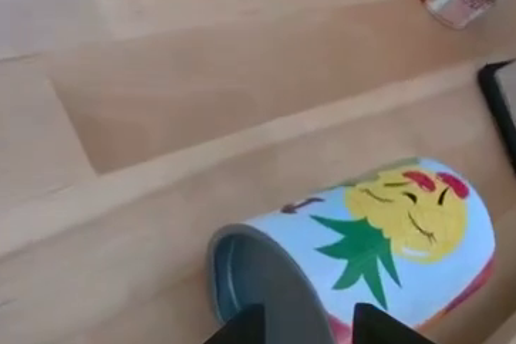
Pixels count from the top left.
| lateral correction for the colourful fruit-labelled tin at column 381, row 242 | right 2.5 centimeters |
